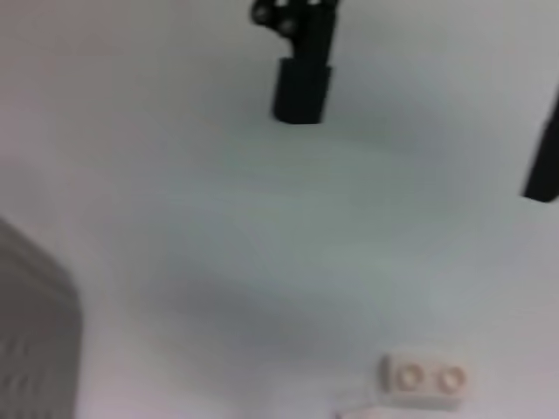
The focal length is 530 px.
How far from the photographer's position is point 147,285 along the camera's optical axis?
23.1cm

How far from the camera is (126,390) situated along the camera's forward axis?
0.716 feet

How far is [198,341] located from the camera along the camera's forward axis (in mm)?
224

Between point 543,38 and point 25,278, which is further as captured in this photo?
point 543,38

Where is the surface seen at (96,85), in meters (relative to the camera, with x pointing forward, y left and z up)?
(0.262, 0.086, 0.061)

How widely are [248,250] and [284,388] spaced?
0.06 m

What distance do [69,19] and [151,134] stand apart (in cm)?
7.9

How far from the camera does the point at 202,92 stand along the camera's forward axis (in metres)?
0.26

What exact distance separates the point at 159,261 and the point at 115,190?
40 mm

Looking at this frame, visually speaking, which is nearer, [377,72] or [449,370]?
[449,370]

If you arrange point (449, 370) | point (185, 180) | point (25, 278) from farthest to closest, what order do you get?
point (185, 180), point (449, 370), point (25, 278)

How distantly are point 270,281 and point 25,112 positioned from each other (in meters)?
0.14

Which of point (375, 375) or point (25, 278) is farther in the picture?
point (375, 375)

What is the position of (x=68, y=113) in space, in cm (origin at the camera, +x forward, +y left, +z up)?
(25.7, 9.8, 4.6)

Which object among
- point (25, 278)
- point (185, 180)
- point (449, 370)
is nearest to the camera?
point (25, 278)

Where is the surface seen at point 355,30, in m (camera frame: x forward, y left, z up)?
(0.271, -0.042, 0.091)

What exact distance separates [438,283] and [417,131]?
0.07m

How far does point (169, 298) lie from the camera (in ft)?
0.75

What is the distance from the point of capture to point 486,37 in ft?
0.88

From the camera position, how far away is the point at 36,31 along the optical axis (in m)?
0.27

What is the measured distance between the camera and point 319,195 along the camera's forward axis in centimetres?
24.4

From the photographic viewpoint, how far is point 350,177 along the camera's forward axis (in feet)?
0.81

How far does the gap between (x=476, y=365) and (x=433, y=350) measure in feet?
0.06
